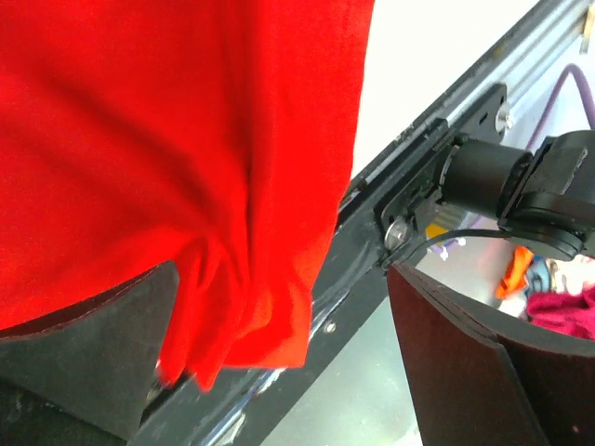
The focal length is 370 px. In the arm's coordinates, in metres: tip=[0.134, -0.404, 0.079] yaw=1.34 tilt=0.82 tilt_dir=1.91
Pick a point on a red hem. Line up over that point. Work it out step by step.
Red hem: pixel (252, 308)
Spot straight below the gripper: (212, 226)
Gap right in the image ~ 0.015 m
Gap up in the image ~ -0.056 m
Image right, in the arm's axes = (cos(yaw), sin(yaw)) = (cos(1.34), sin(1.34)) = (0.229, 0.973)
Image up, in the arm's axes = (-sin(yaw), cos(yaw)) = (-0.973, 0.229)
Move = gap right * image right + gap up * image up = 0.015 * (0.229, 0.973) + (-0.056) * (-0.973, 0.229) = (0.058, 0.002) m
New position = tip + move = (0.134, -0.404) + (0.058, 0.002) = (0.192, -0.402) m
Distance to move = sqrt(0.058**2 + 0.002**2) = 0.058 m
Lined up before the move (within 0.02 m)? 0.058 >= 0.02, so no
